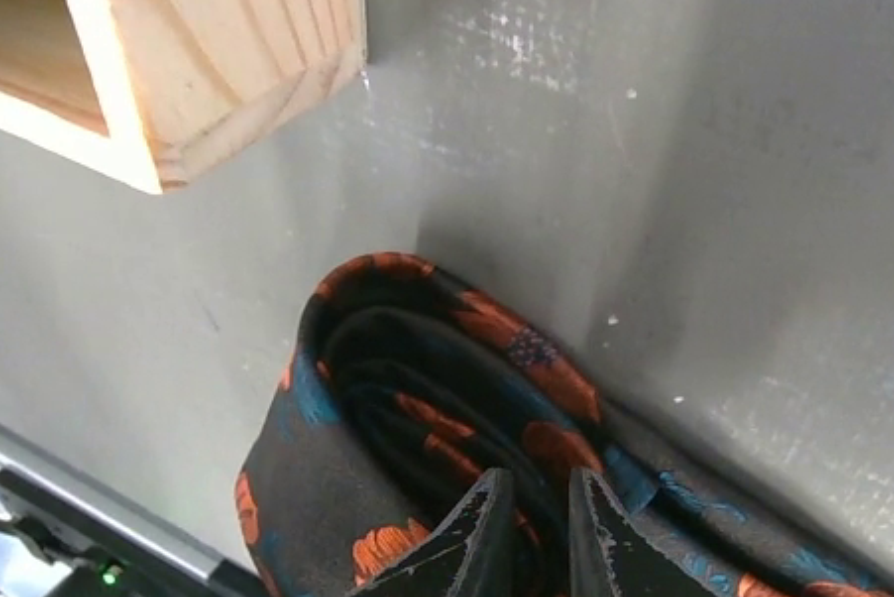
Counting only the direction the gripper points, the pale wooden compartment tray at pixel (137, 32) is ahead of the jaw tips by 0.01 m.
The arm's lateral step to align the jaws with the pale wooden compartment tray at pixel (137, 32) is 0.05 m to the left.
